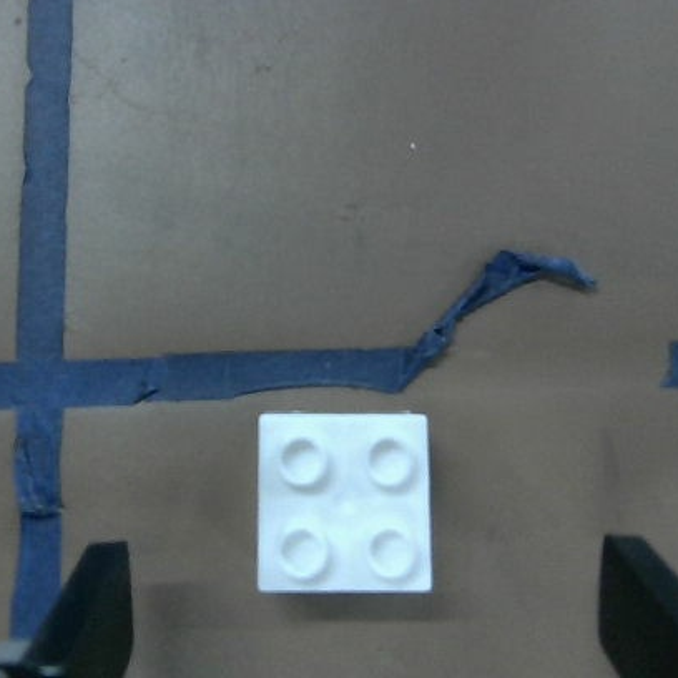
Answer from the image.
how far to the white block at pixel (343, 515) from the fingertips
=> 1.0 inches.
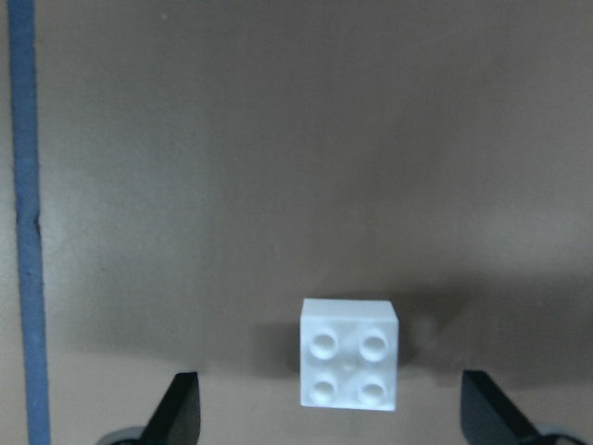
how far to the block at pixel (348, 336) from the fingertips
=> 1.1 inches.
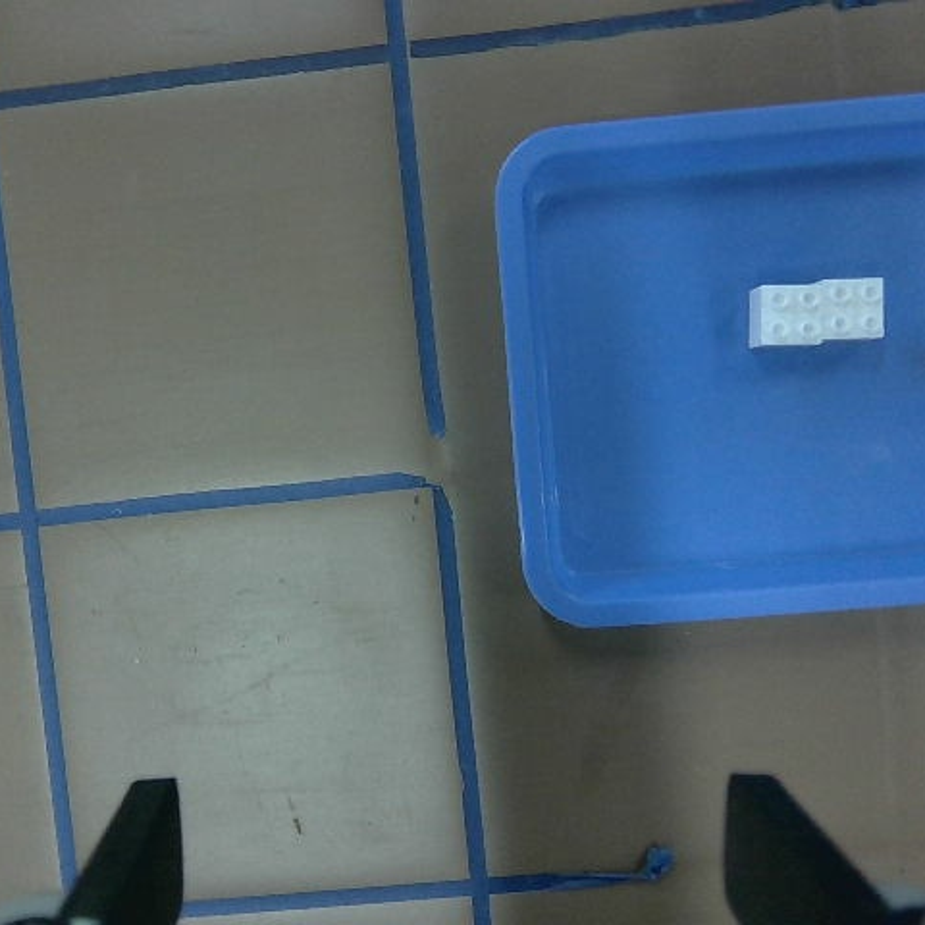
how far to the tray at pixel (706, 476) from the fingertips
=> 15.1 inches.
